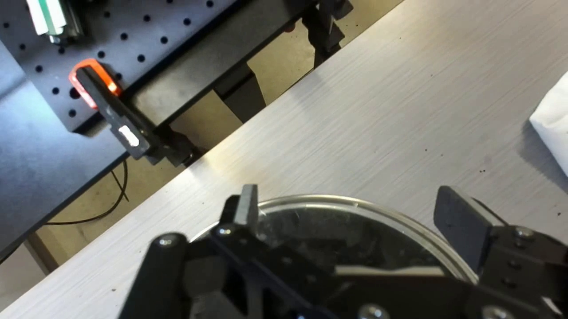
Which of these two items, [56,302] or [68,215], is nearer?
[56,302]

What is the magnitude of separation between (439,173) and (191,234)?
0.259 meters

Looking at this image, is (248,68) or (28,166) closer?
(28,166)

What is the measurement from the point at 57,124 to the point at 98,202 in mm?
1130

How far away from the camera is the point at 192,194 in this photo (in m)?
0.335

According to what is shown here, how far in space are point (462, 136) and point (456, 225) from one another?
22.3 cm

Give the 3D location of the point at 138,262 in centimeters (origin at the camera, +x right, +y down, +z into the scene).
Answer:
(-14.7, 10.5, 33.1)

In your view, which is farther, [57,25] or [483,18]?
[483,18]

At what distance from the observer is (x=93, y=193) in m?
1.284

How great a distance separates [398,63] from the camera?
335 millimetres

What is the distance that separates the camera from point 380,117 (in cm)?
33.4

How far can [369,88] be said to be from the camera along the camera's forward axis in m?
0.335

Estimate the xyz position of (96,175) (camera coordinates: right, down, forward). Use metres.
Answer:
(-0.171, 0.014, 0.299)

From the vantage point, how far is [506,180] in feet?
1.069

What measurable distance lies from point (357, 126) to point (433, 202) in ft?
0.353

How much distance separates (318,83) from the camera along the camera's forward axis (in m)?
0.336

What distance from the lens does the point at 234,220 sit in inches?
4.93
